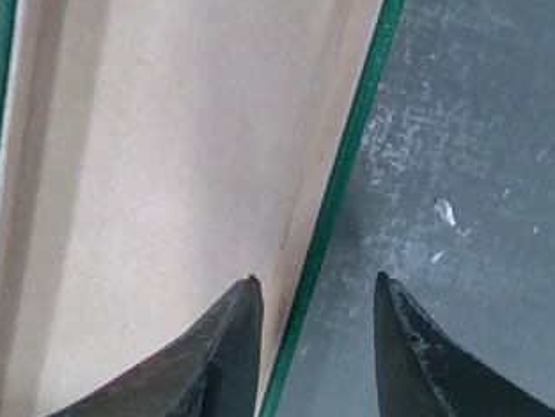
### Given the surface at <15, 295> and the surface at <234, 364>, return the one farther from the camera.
surface at <15, 295>

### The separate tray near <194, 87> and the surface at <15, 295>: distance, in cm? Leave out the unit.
6.5

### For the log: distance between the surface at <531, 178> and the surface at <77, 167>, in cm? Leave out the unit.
10.4

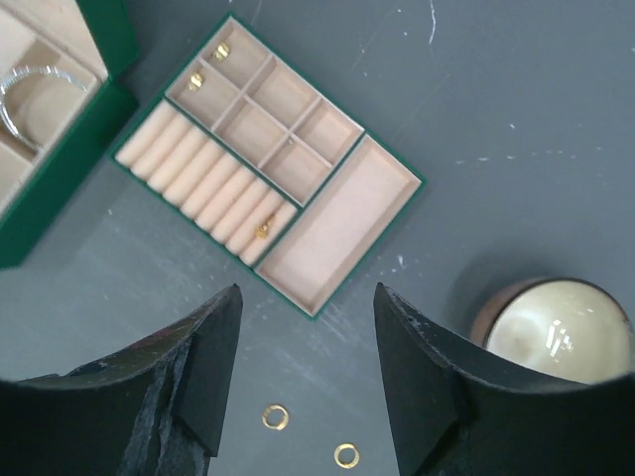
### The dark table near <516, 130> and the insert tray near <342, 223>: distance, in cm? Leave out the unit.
18.7

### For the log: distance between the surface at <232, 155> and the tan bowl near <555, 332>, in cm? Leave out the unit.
32.2

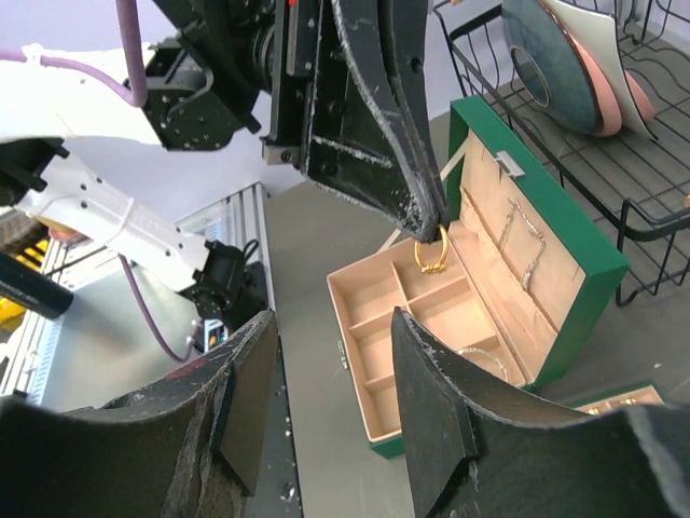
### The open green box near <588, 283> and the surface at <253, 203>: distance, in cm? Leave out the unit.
64.7

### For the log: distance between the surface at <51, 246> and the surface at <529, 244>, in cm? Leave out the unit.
112.2

